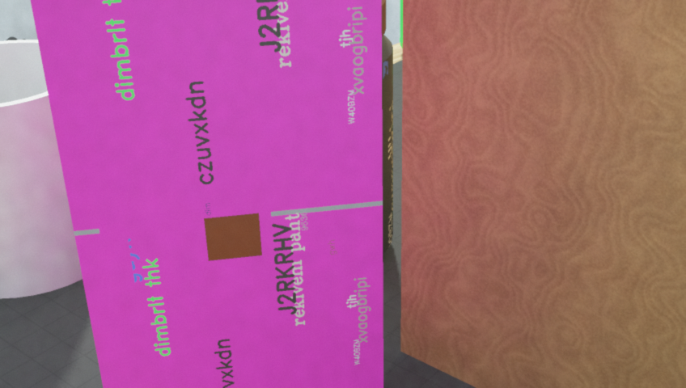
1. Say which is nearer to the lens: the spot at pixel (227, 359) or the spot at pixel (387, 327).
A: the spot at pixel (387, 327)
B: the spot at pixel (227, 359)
B
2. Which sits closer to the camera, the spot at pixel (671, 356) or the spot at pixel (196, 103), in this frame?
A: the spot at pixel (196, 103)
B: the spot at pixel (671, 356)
A
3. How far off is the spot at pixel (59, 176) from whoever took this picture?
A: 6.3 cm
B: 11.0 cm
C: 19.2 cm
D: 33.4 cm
D
